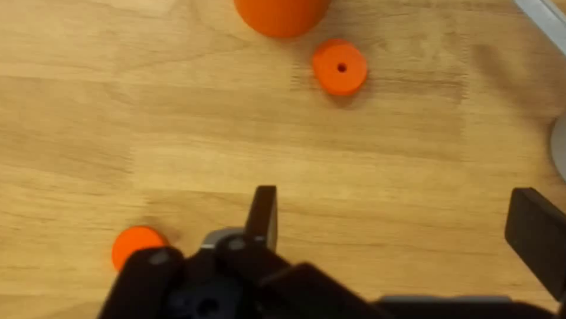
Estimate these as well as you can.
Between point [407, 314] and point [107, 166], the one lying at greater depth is point [107, 166].
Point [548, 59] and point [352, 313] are 32.8 cm apart.
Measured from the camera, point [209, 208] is 31.3 cm away.
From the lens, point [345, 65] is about 30.5 cm away.
